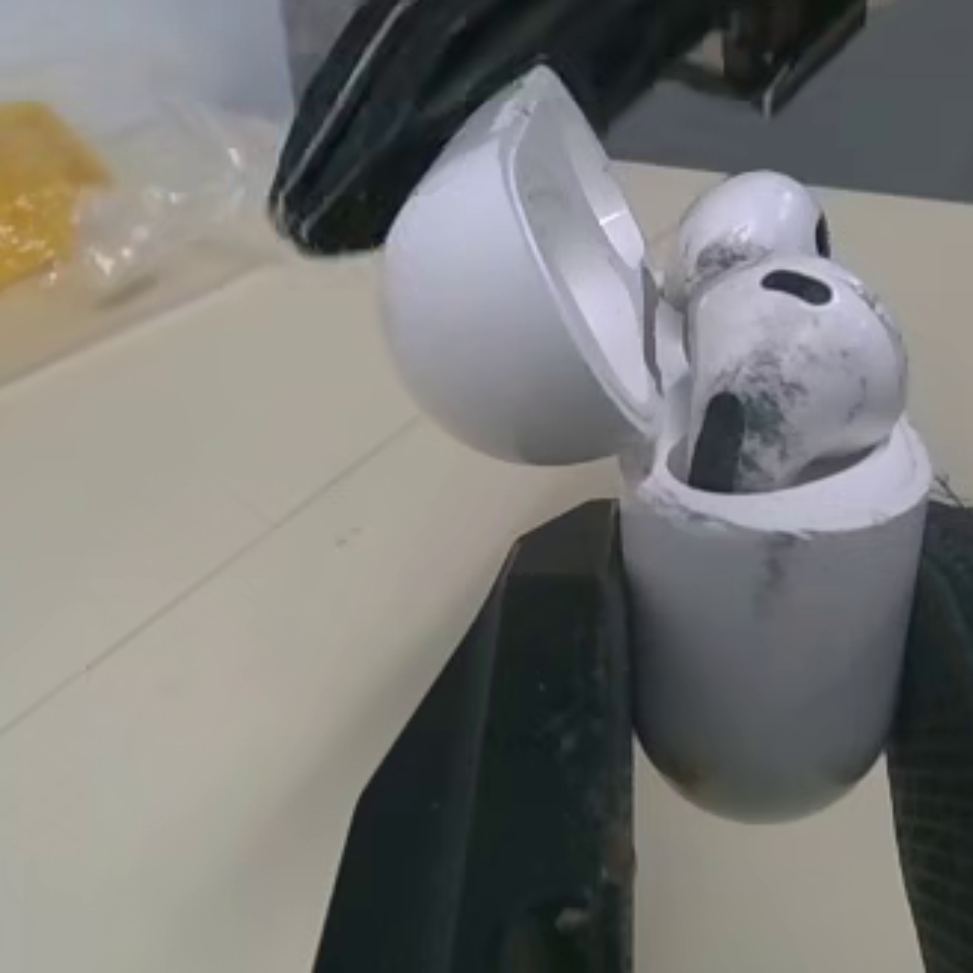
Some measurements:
Edge to edge, the earbud seen at (796,357) spans 0.013 meters.
From the look of it, the lid is 0.078 meters from the camera.
Seen from the camera, the earbud seen at (796,357) lies at a depth of 0.071 meters.
